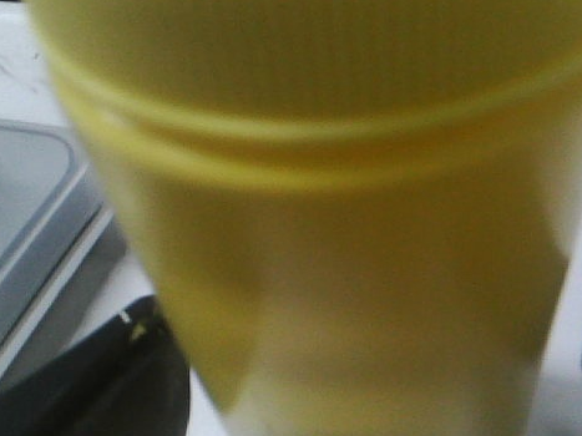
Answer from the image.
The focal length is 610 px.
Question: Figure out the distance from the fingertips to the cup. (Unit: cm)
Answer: about 5 cm

